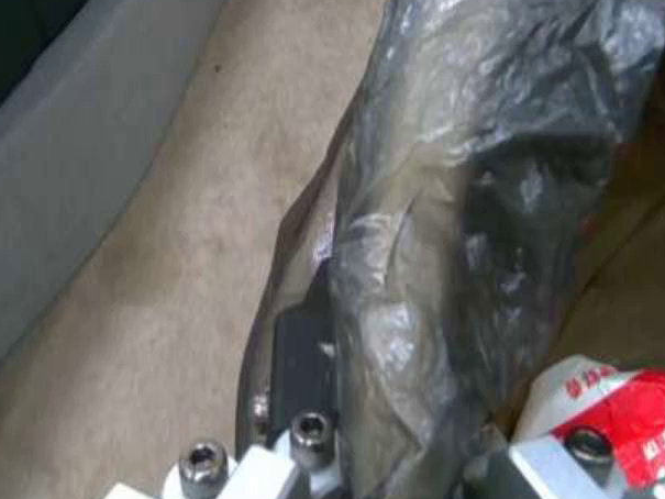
Who is nearer to the camera, the surface at <63, 242> or the surface at <24, 450>? The closer one is the surface at <24, 450>.
Work out how far the surface at <358, 22> is from the camera's viewpoint. Roughly is fine. It's 90 cm away.
Give me the depth of the surface at <67, 412>. Roughly is fine. Estimated at 53 cm.
Judging from the image, how far is the surface at <162, 141> from the surface at <358, 22>? Roughly is fine. 36 cm
Which has the larger depth value, the surface at <63, 218> or the surface at <289, 131>? The surface at <289, 131> sits farther back.
Where along the depth axis is the surface at <162, 141>, counting from the camera? Roughly is fine. It's roughly 75 cm from the lens.
